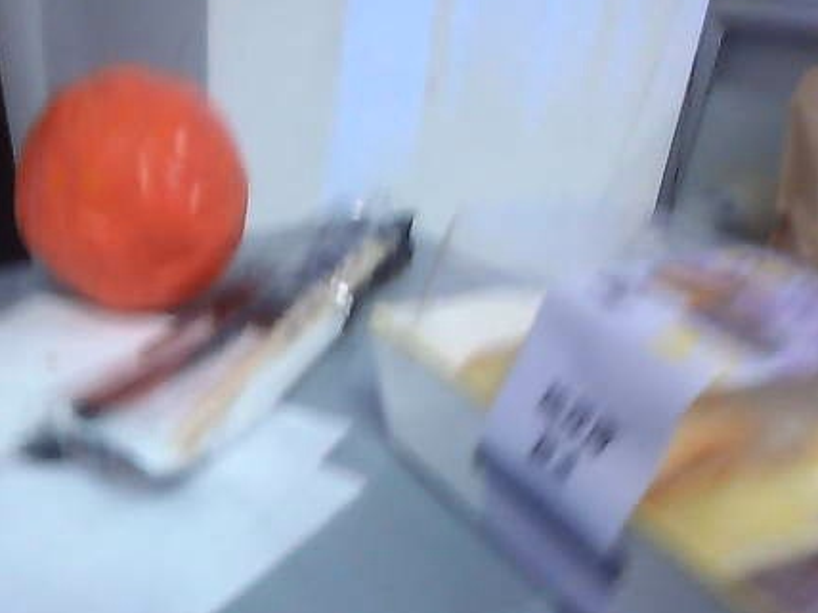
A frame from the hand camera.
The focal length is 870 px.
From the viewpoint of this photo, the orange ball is 0.264m away.
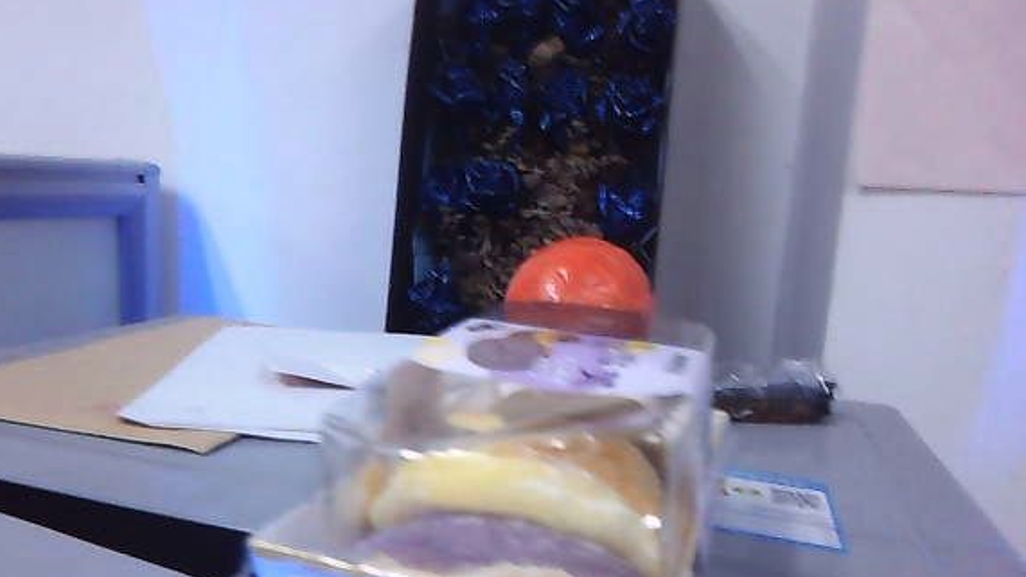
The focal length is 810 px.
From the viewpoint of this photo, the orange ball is 0.392m away.
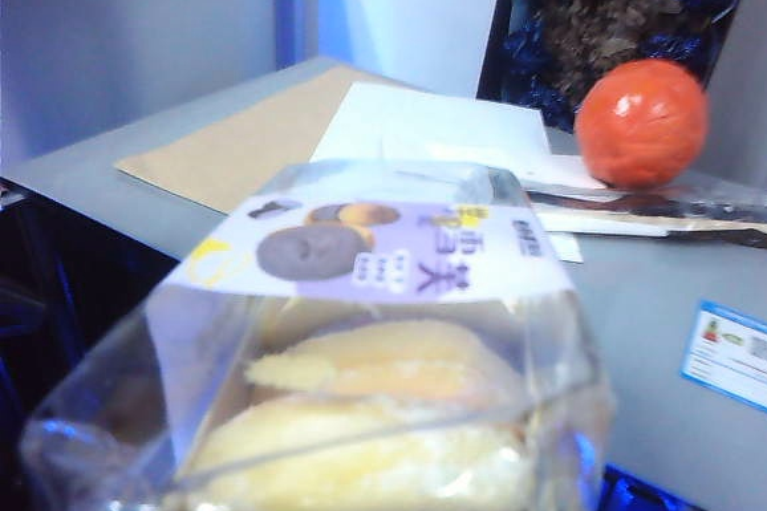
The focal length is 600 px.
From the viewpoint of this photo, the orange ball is 0.349m away.
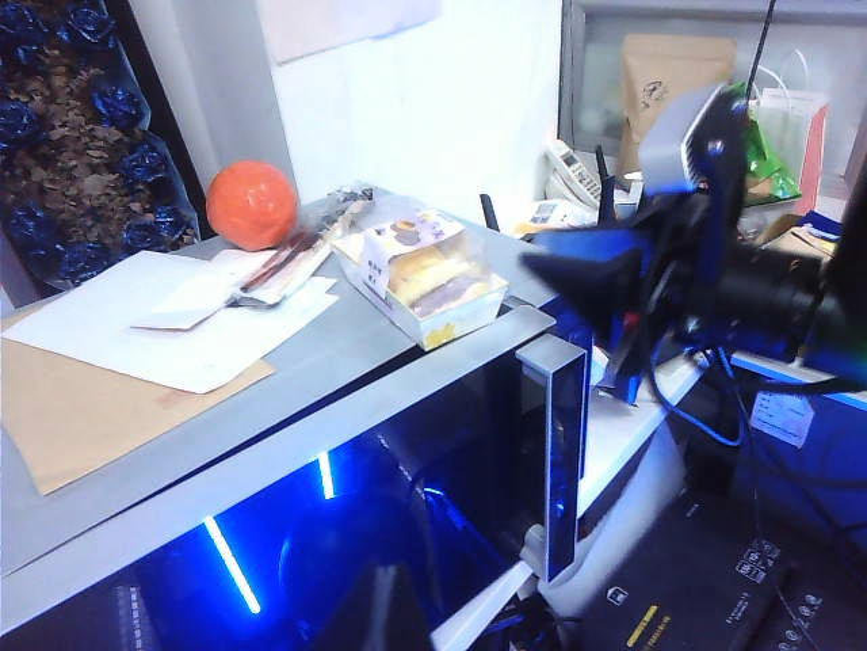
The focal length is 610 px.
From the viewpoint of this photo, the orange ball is 0.522m away.
